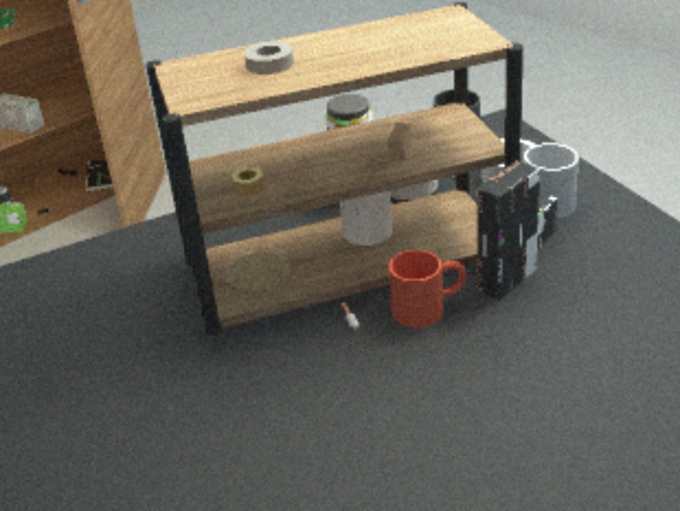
range the box at column 507, row 229 to the point at column 505, row 244 (m): 0.022
distance camera to the point at column 240, row 99 (m): 1.047
lens-to-mug at column 556, row 180 distance (m): 1.318
the box at column 507, row 229 distance from viewpoint (m): 1.161
the point at column 417, row 303 depth estimate (m): 1.161
the point at column 354, row 117 depth from viewpoint (m): 1.428
the point at column 360, row 213 camera depth (m): 1.275
depth of the point at column 332, row 55 (m): 1.130
